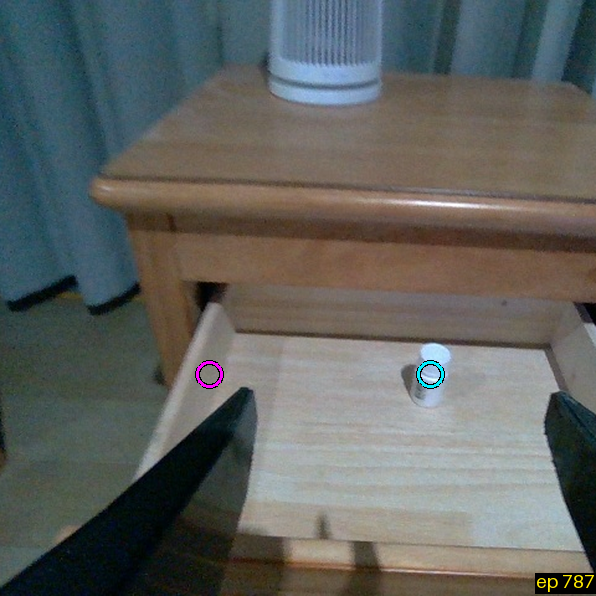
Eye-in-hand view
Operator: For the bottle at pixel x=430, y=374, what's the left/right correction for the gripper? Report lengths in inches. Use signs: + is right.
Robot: 2.1
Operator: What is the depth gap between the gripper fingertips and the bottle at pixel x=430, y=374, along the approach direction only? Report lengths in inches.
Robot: 9.8
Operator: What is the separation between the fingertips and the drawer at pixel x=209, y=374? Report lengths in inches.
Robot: 13.5
